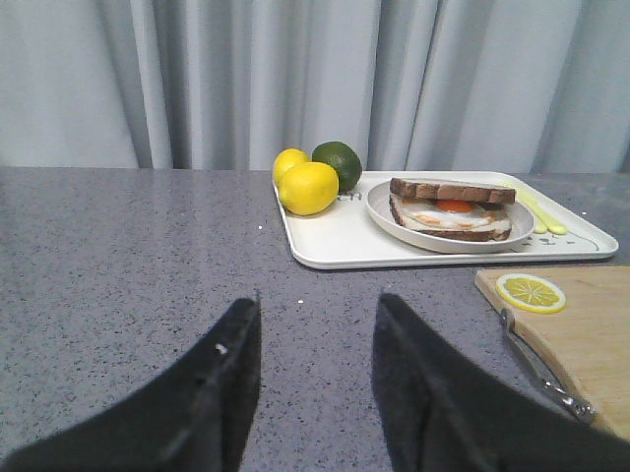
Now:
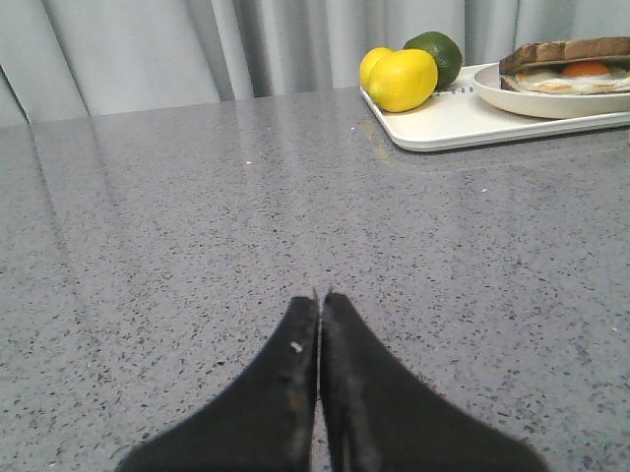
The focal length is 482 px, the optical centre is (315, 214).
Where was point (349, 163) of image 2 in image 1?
[252, 273]
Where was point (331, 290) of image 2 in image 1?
hidden
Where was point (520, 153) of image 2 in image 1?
[391, 283]
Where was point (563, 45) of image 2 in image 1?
[437, 187]
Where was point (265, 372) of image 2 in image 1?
on the gripper
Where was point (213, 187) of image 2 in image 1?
[122, 285]
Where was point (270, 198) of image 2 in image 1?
[175, 307]
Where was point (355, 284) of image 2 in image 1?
hidden
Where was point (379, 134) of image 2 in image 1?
[282, 239]
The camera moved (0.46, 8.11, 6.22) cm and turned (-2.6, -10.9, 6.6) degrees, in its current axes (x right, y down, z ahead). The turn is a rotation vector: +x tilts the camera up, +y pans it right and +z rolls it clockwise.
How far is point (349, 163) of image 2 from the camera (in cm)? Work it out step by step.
Match in image 1: (252, 273)
Lens distortion: small
With the camera's turn undone = (252, 273) rotated by (2.6, 10.9, -6.6) degrees = (350, 252)
Parallax in y = 252 - 163 = 89 px
Pixels from centre = 252 - 214 = 38 px
Depth = (focal length * move down - pixels from centre * move ahead) / parallax = (482 * 8.11 - 38 * 6.22) / 89 = (3909.02 - 236.36) / 89 = 3672.66 / 89 = 41.3 cm
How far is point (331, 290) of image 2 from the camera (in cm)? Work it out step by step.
Match in image 1: hidden, so can't triangulate
Depth by eye ≈ 25.2 cm
